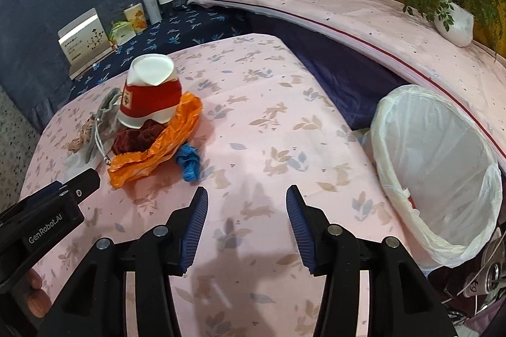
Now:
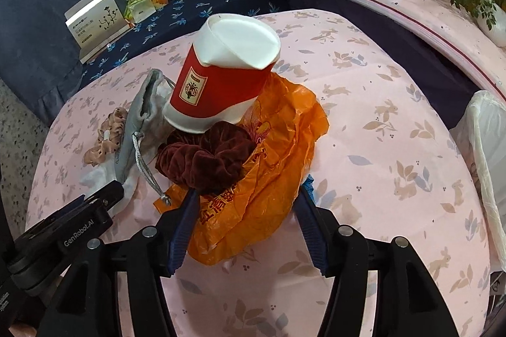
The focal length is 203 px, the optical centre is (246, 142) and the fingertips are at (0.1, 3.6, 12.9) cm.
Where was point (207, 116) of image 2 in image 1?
[140, 116]
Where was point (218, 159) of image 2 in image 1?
[136, 140]
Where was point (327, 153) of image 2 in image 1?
[214, 142]
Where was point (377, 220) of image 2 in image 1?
[244, 188]
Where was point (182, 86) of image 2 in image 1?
[123, 97]
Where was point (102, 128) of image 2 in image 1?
[83, 129]
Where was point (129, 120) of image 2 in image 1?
[95, 120]
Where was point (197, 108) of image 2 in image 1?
[131, 110]
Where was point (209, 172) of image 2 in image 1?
[134, 147]
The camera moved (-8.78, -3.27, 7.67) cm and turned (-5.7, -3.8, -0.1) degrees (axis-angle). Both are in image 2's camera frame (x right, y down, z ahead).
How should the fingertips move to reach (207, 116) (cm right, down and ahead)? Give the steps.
Same point in image 1: (140, 116)
Lens distortion: too large to triangulate
Depth by eye ≈ 14.5 cm
Right of the camera = (x - centre x) · depth / focal length = (207 - 246) · 14.5 / 203 = -2.8 cm
Down from the camera = (y - centre y) · depth / focal length = (116 - 142) · 14.5 / 203 = -1.9 cm
From the fingertips = (right, down, depth) - fingertips = (-2.8, -1.9, 14.5) - (0.1, 3.6, 12.9) = (-2.9, -5.5, 1.6) cm
Between the fingers? no
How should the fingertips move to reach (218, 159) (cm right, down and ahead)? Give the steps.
Same point in image 1: (136, 140)
Lens distortion: too large to triangulate
Depth by eye ≈ 12.6 cm
Right of the camera = (x - centre x) · depth / focal length = (218 - 246) · 12.6 / 203 = -1.7 cm
Down from the camera = (y - centre y) · depth / focal length = (159 - 142) · 12.6 / 203 = 1.1 cm
From the fingertips = (right, down, depth) - fingertips = (-1.7, 1.1, 12.6) - (0.1, 3.6, 12.9) = (-1.8, -2.5, -0.3) cm
Between the fingers? no
